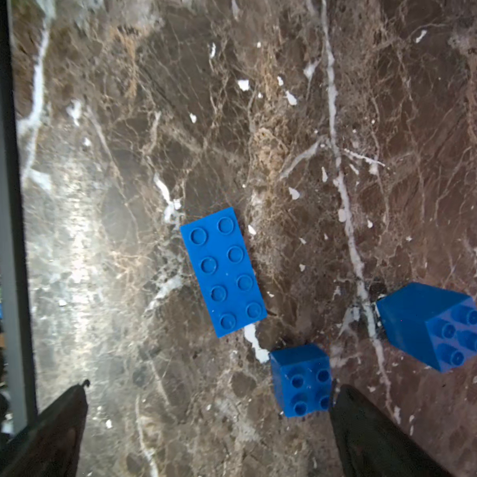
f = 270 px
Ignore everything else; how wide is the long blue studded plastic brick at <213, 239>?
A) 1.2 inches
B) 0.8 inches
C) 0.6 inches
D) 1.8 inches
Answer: A
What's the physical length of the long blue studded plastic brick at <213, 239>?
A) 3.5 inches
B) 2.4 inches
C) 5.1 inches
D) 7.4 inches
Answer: B
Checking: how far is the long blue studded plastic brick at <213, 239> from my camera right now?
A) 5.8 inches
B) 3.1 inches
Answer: A
